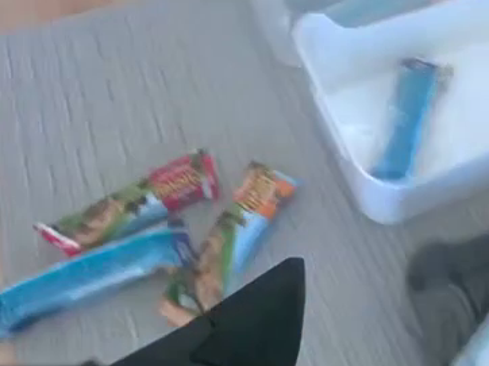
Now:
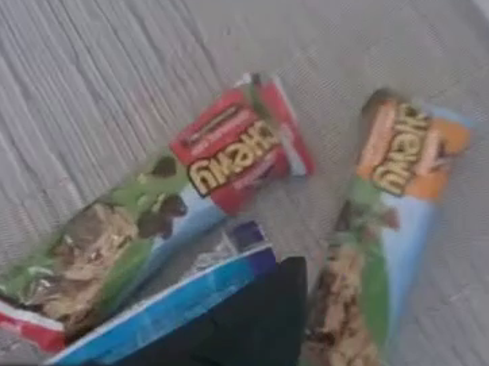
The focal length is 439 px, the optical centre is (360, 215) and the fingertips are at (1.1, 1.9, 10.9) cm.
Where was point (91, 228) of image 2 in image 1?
[103, 206]
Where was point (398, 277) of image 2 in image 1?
[240, 249]
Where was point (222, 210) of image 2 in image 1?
[166, 208]
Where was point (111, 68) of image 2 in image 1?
[137, 142]
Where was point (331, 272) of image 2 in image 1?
[208, 242]
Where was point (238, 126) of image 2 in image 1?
[182, 170]
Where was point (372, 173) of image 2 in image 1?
[240, 200]
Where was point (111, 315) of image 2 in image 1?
[102, 246]
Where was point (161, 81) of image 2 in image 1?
[158, 149]
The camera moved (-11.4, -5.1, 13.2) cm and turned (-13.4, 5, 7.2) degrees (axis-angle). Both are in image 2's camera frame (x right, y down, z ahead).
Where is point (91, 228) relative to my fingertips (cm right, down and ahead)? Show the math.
In image 1: (103, 206)
Lens distortion: small
Corrected for the turn = (103, 206) rotated by (13.4, -5, -7.2) degrees = (36, 136)
Shift in y = 136 - 228 = -92 px
Pixels from centre = 136 - 215 = -79 px
Depth = (focal length · move down - pixels from centre · move ahead) / shift = (439 · (-5.1) - (-79) · 13.2) / (-92) = (-2238.9 - (-1042.8)) / (-92) = -1196.1 / (-92) = 13.0 cm
Right of the camera = (x - centre x) · depth / focal length = (91 - 360) · 13.0 / 439 = -8.0 cm
Down from the camera = (y - centre y) · depth / focal length = (228 - 215) · 13.0 / 439 = 0.4 cm
From the fingertips = (right, down, depth) - fingertips = (-8.0, 0.4, 13.0) - (1.1, 1.9, 10.9) = (-9.1, -1.5, 2.1) cm
Between the fingers? no
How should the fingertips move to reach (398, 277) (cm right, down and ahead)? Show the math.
In image 1: (240, 249)
Lens distortion: small
Corrected for the turn = (240, 249) rotated by (13.4, -5, -7.2) degrees = (196, 163)
Shift in x = 196 - 398 = -202 px
Pixels from centre = 196 - 360 = -164 px
Depth = (focal length · move right - pixels from centre · move ahead) / shift = (439 · (-11.4) - (-164) · 13.2) / (-202) = (-5004.6 - (-2164.8)) / (-202) = -2839.8 / (-202) = 14.1 cm
Right of the camera = (x - centre x) · depth / focal length = (398 - 360) · 14.1 / 439 = 1.2 cm
Down from the camera = (y - centre y) · depth / focal length = (277 - 215) · 14.1 / 439 = 2.0 cm
From the fingertips = (right, down, depth) - fingertips = (1.2, 2.0, 14.1) - (1.1, 1.9, 10.9) = (0.1, 0.1, 3.2) cm
Between the fingers? no
